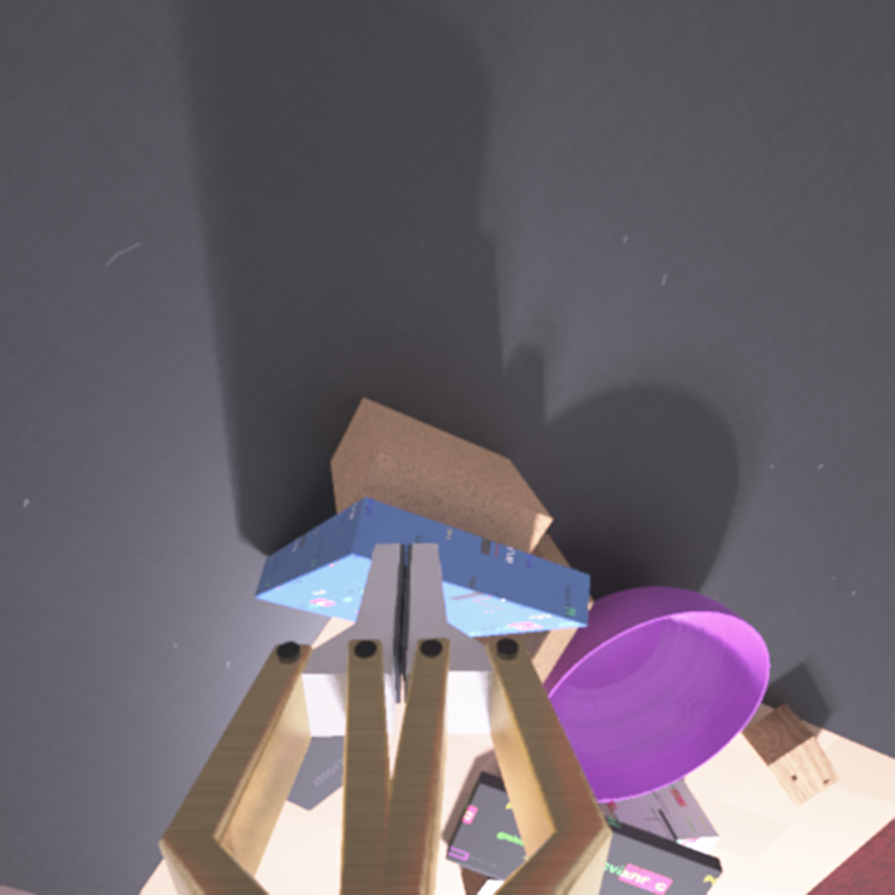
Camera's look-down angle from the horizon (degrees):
61
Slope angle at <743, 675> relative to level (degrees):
78
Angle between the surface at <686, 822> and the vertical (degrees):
0
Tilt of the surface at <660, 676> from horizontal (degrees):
37
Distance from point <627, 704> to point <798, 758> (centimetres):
17.2
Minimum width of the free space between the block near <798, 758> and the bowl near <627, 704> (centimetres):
11.8
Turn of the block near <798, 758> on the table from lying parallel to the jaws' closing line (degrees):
54
